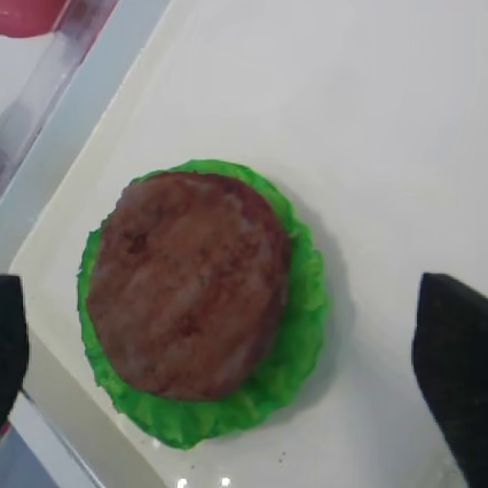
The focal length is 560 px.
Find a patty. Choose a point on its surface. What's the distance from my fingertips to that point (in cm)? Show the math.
Where the fingertips would meet: at (220, 309), depth ≈ 12.2 cm
Patty: at (189, 292), depth ≈ 20.7 cm
Forward = object depth - fingertip depth = 20.7 - 12.2 = 8.5 cm
Right of the fingertips ≈ -1.2 cm
Down from the fingertips ≈ 1.1 cm
Distance = √(forward² + right² + down²) = √(8.5² + (-1.2)² + 1.1²) = 8.7 cm
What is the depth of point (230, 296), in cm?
20.2
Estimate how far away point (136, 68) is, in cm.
31.1
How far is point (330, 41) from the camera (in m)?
0.26
